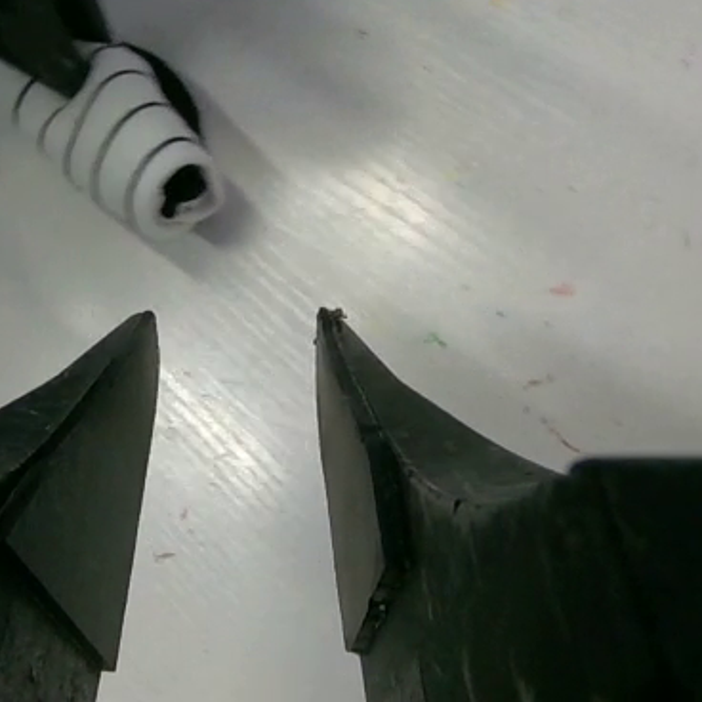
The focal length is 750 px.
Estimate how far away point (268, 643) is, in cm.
21.9
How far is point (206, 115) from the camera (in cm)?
25.9
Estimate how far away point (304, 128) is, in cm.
24.8
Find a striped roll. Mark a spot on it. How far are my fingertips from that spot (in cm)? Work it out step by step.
Where the fingertips would meet: at (233, 335), depth ≈ 14.9 cm
Striped roll: at (124, 145), depth ≈ 21.9 cm
Ahead = object depth - fingertip depth = 21.9 - 14.9 = 7.0 cm
Right of the fingertips ≈ -3.4 cm
Down from the fingertips ≈ -4.7 cm
Straight-line distance = √(ahead² + right² + down²) = √(7.0² + (-3.4)² + (-4.7)²) = 9.1 cm
